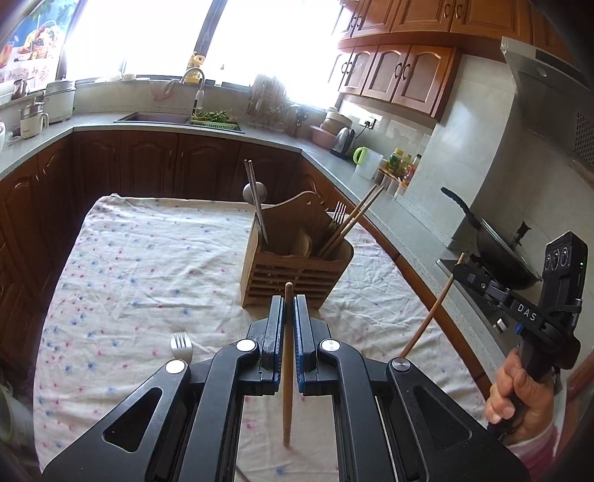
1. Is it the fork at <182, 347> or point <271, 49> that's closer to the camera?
The fork at <182, 347>.
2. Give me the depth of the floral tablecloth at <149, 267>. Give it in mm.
345 mm.
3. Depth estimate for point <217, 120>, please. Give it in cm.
119.1 cm.
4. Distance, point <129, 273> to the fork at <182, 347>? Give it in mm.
169 mm.
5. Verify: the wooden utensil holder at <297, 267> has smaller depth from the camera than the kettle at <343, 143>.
Yes.
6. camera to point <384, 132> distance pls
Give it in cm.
136.6 cm.
